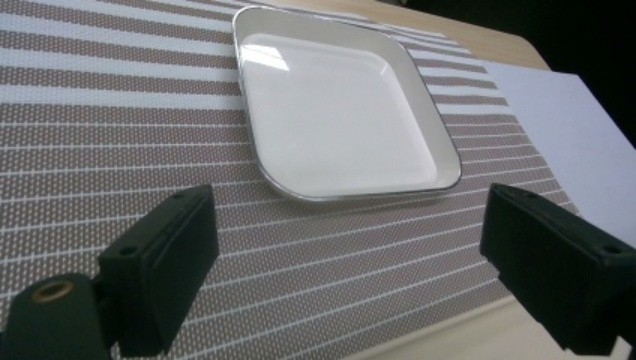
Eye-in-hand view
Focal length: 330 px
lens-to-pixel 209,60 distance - 8.3 in.
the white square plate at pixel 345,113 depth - 9.3 in.
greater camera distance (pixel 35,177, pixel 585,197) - Pixel 585,197.
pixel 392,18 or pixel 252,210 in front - Pixel 252,210.
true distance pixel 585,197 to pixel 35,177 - 16.6 in.
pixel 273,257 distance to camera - 6.5 in.
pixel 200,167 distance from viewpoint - 6.8 in.
